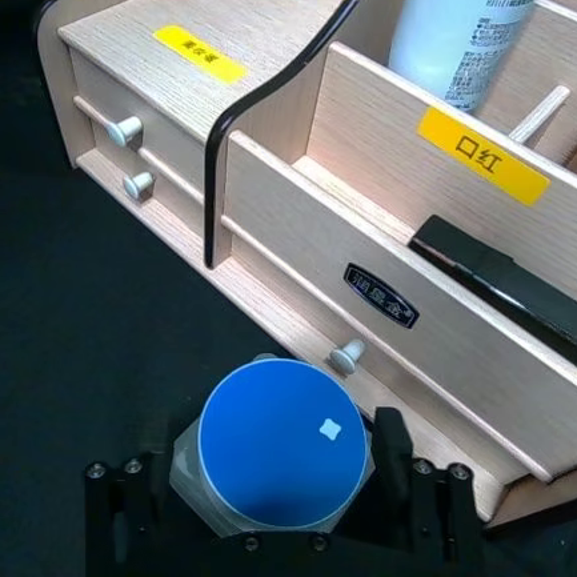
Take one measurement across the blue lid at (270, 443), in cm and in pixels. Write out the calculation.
Real span ~ 5.2 cm
Endpoints: (199, 443), (365, 443)
Span in the image = 365 - 199 = 166 px
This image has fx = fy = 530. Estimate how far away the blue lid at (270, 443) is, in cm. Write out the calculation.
Depth = focal length * real span / span in the image = 530 * 5.2 / 166 = 16.6 cm
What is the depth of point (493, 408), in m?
0.17
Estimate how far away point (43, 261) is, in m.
0.26
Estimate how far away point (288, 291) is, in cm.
23.8
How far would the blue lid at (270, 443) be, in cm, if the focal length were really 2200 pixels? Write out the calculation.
Depth = focal length * real span / span in the image = 2200 * 5.2 / 166 = 68.9 cm
